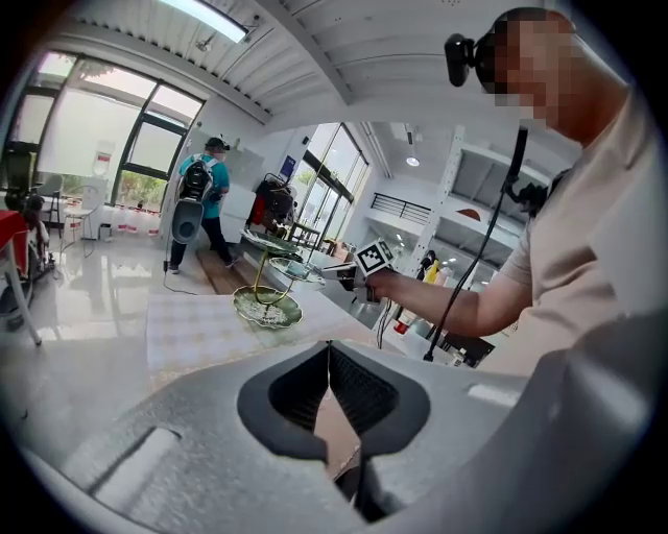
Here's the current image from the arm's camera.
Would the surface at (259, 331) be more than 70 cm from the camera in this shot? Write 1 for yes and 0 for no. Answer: 0
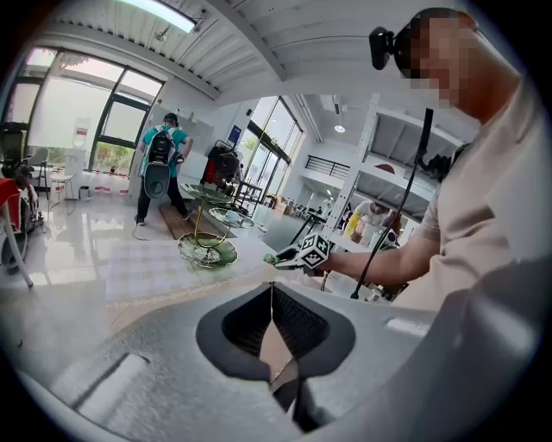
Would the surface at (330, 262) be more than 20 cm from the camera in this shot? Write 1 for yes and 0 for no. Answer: 1
